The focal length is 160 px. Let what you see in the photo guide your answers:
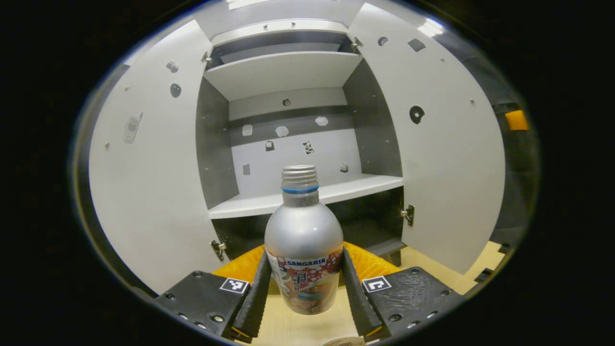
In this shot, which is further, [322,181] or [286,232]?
[322,181]

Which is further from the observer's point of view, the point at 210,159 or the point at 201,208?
the point at 210,159

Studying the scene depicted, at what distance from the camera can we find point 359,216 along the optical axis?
1.749 feet

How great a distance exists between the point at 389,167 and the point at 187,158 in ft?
1.606

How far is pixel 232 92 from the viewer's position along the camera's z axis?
449 mm

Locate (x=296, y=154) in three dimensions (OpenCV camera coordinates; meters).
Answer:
(-0.037, -0.091, 0.558)

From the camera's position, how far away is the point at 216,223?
28.7 centimetres

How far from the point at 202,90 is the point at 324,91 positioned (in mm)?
469

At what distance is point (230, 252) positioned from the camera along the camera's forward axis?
301 mm

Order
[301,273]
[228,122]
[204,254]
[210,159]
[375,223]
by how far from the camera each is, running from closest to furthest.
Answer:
[301,273], [204,254], [210,159], [375,223], [228,122]

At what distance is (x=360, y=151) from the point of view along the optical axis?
0.564 m

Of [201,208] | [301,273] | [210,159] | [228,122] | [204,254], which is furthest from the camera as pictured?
[228,122]

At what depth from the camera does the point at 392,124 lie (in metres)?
0.322

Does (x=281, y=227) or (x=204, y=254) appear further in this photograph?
(x=204, y=254)

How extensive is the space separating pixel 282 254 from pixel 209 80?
1.782 ft

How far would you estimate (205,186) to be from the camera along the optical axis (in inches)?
11.97

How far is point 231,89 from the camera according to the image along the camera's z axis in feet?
1.395

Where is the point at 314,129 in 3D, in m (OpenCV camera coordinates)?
(0.029, -0.204, 0.557)

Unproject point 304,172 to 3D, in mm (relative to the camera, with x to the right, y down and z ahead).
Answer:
(-1, -3, 100)

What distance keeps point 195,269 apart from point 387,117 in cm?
55.6

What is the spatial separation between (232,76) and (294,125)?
31.2cm

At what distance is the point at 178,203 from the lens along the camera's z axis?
0.600 ft

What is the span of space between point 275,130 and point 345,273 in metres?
0.550
